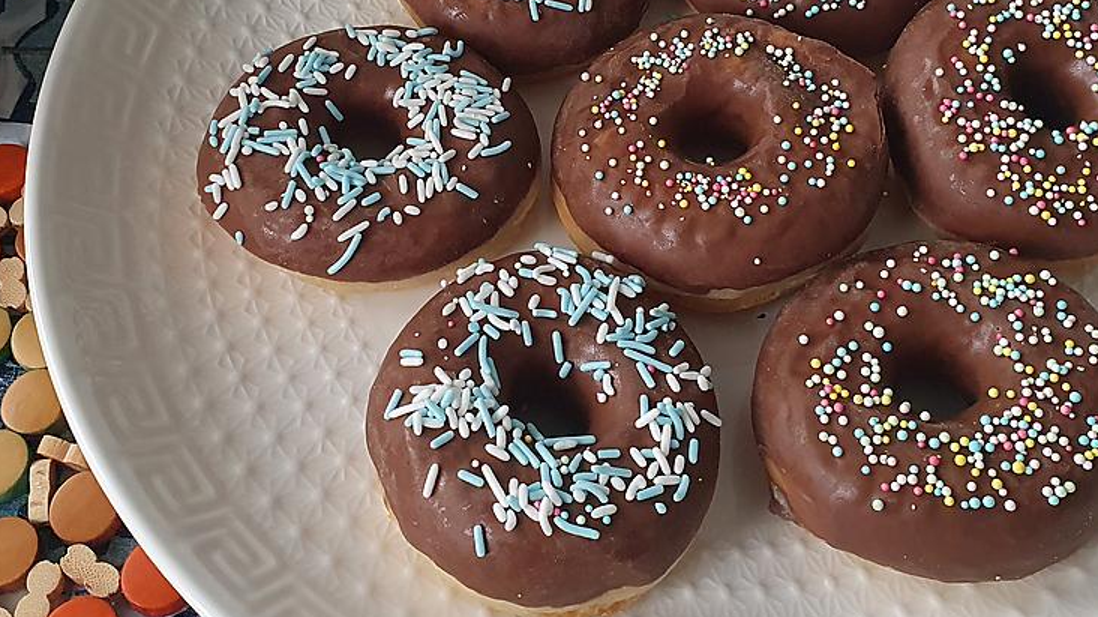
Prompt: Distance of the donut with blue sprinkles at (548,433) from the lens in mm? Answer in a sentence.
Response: The camera is 510 mm from the donut with blue sprinkles at (548,433).

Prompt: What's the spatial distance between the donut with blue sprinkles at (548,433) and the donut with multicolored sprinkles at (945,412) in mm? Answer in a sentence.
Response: It comes to 96 mm.

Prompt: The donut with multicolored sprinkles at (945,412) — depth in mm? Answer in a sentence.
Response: The camera is 517 mm from the donut with multicolored sprinkles at (945,412).

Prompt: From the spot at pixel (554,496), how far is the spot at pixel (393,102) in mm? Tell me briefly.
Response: Close to 118 mm.

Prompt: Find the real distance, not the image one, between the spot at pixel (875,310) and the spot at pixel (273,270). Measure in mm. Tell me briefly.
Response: About 147 mm, straight-line.

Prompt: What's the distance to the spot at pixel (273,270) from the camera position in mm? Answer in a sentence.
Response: I'd estimate 535 mm.

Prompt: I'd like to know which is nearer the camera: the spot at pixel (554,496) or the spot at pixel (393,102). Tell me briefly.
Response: The spot at pixel (554,496).

